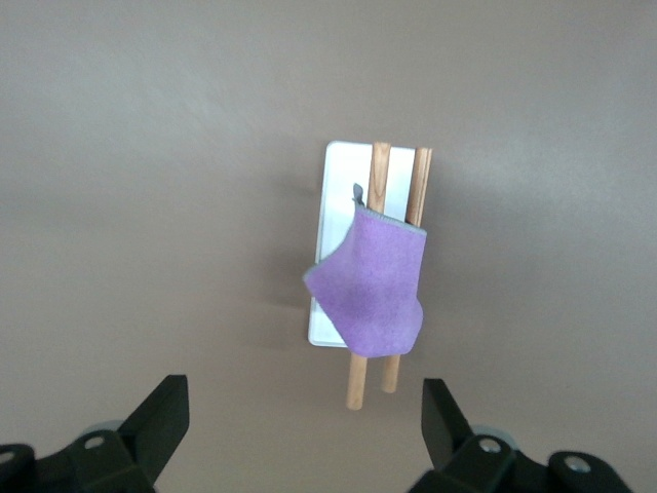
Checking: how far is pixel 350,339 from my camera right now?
348 millimetres
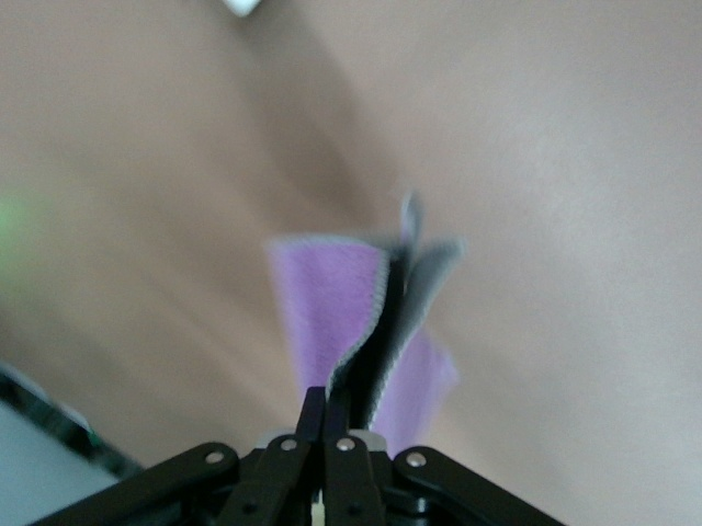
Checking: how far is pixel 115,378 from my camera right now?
668 millimetres
